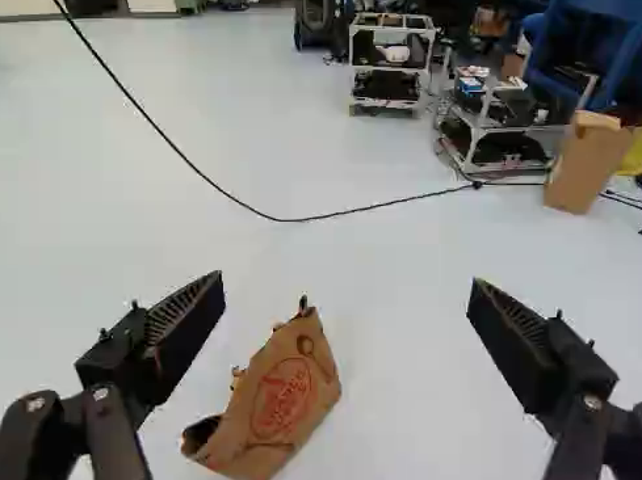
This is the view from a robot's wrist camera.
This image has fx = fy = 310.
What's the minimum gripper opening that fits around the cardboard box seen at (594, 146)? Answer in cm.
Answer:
25.4 cm
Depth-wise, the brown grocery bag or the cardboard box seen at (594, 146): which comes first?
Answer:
the brown grocery bag
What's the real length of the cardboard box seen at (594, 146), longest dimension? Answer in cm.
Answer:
49.2 cm
